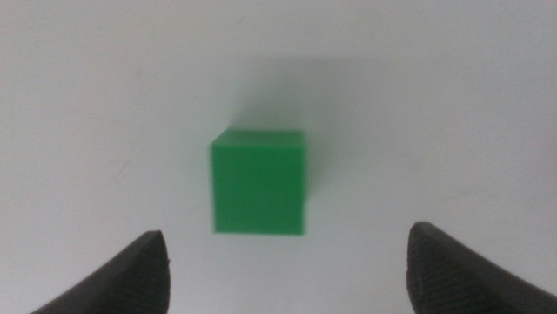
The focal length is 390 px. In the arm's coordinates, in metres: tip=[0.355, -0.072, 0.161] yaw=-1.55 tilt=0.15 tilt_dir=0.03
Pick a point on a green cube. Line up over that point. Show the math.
Green cube: pixel (259, 182)
Going straight down, the gripper lands at: (286, 183)
Offset right in the picture ≈ -0.013 m
Offset up in the picture ≈ 0.000 m
Picture right, in the arm's axes = (cos(yaw), sin(yaw)) = (cos(-1.55), sin(-1.55)) = (0.021, -1.000)
Picture up, in the arm's axes = (-sin(yaw), cos(yaw)) = (1.000, 0.021)
Move = offset right × picture right + offset up × picture up = -0.013 × (0.021, -1.000) + 0.000 × (1.000, 0.021) = (0.000, 0.013) m
New position = tip + move = (0.355, -0.072) + (0.000, 0.013) = (0.355, -0.059) m
Length of the move = √(0.000² + 0.013²) = 0.013 m
Already lined up (within 0.02 m)? 0.013 < 0.02, so yes
